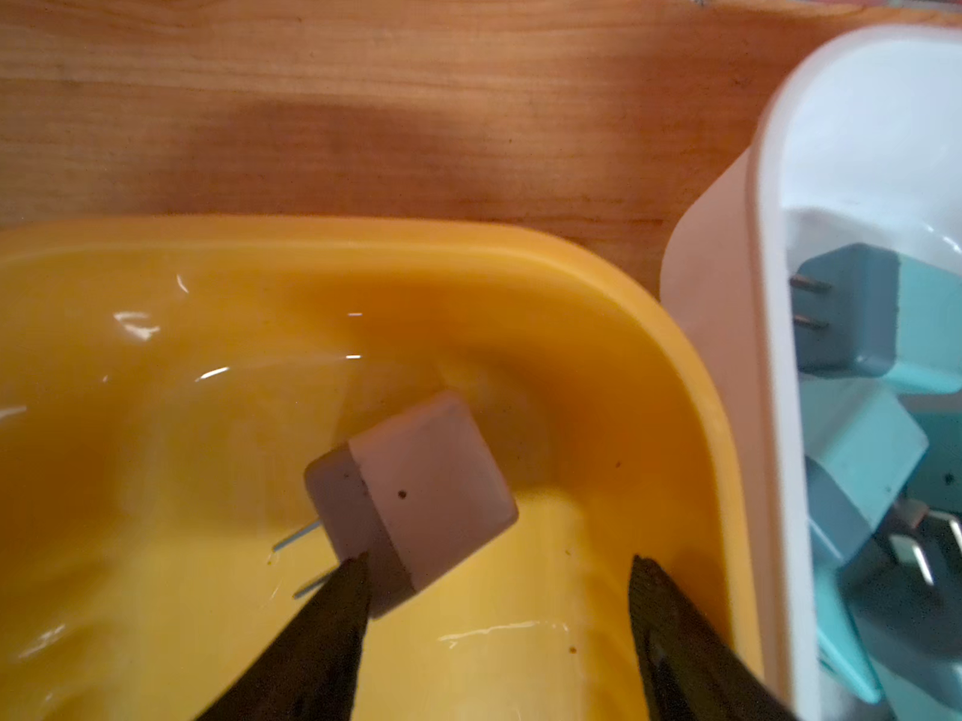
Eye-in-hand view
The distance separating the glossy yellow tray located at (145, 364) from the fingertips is 10.4 cm.
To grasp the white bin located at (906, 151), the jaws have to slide right.
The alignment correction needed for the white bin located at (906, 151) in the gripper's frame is 13.6 cm to the right and 8.2 cm up.
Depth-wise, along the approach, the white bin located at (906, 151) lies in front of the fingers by 8.4 cm.
